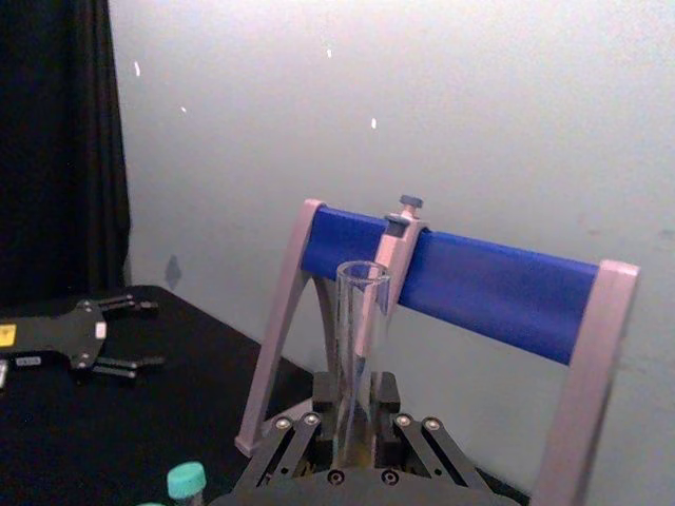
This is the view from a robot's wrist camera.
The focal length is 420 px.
Let me know the depth of the spot at pixel x=347, y=217. Measure in inches. Answer: Around 16 inches.
Depth-wise, the spot at pixel x=37, y=196 or the spot at pixel x=327, y=324: which comes first? Answer: The spot at pixel x=327, y=324.
Which sits in front relative to the camera, the spot at pixel x=189, y=487 or the spot at pixel x=444, y=277? Answer: The spot at pixel x=189, y=487.
distance camera the spot at pixel x=604, y=179
Measure in inches. Answer: Around 14 inches.
Does the spot at pixel x=571, y=465 sit beyond the 20 inches mark from the camera? Answer yes or no. Answer: No.
How far is the spot at pixel x=189, y=487 from the spot at pixel x=444, y=277 (inches)? Answer: Around 9 inches.
